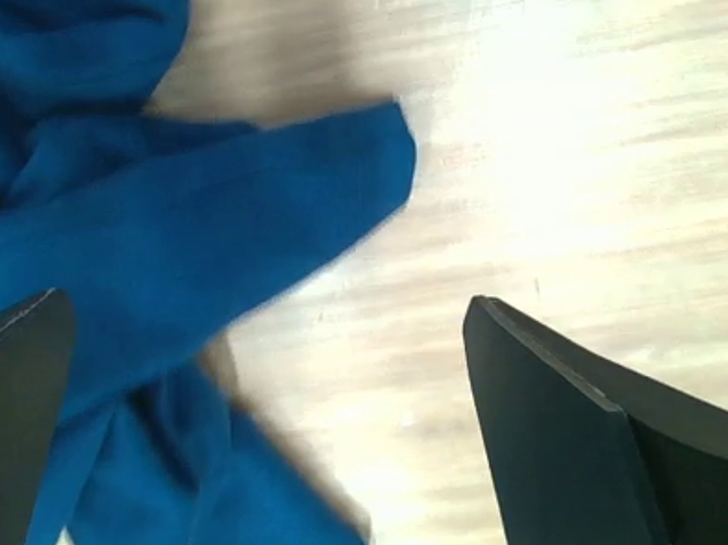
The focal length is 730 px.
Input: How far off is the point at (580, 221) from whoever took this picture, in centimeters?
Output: Somewhere near 22.6 centimeters.
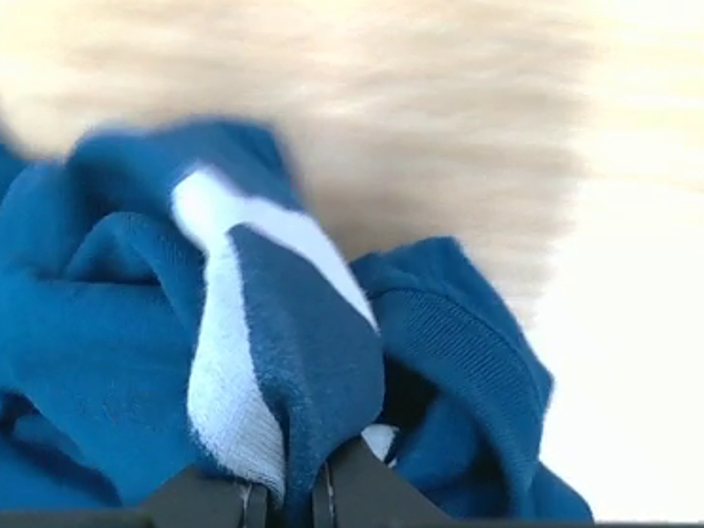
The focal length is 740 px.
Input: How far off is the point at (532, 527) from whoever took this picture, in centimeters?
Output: Somewhere near 3.5 centimeters.
